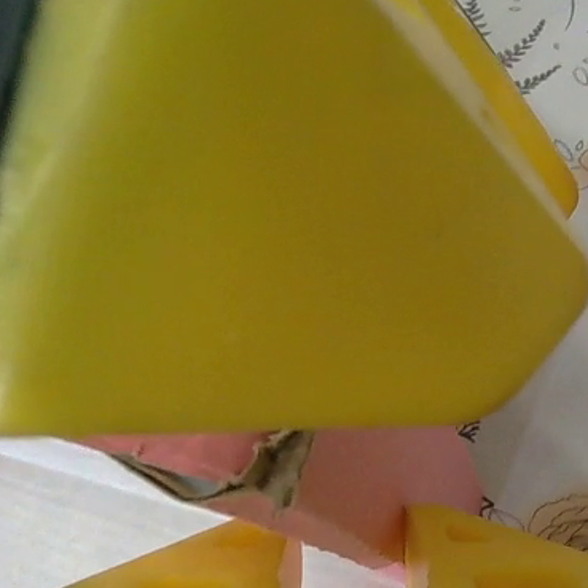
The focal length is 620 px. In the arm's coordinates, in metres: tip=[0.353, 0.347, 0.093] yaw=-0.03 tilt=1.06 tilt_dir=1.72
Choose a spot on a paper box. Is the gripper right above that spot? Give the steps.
Paper box: at (359, 497)
Spot straight below the gripper: (353, 534)
Offset right in the picture ≈ 0.005 m
Offset up in the picture ≈ 0.002 m
Picture right, in the arm's axes = (cos(yaw), sin(yaw)) = (cos(-0.03), sin(-0.03)) = (1.000, -0.030)
Picture up, in the arm's axes = (-sin(yaw), cos(yaw)) = (0.030, 1.000)
Move = offset right × picture right + offset up × picture up = 0.005 × (1.000, -0.030) + 0.002 × (0.030, 1.000) = (0.005, 0.002) m
Goal = tip + move = (0.353, 0.347) + (0.005, 0.002) = (0.358, 0.349) m
Length of the move = √(0.005² + 0.002²) = 0.005 m
Lined up (within 0.02 m)? 0.005 < 0.02, so yes
